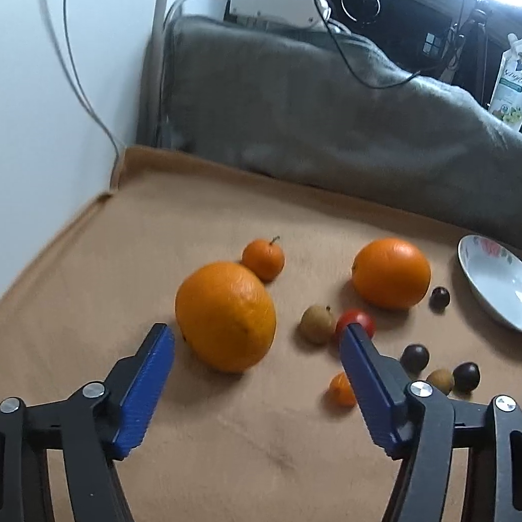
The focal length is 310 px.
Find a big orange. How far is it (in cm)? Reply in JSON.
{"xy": [223, 305], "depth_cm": 17.4}
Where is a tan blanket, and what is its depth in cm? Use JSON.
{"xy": [245, 471], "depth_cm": 14.4}
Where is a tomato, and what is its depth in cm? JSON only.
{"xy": [354, 314], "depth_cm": 22.9}
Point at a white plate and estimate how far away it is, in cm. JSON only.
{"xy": [505, 287], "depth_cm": 32.2}
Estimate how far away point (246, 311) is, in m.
0.174
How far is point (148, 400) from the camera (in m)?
0.080
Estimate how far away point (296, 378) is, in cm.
20.1
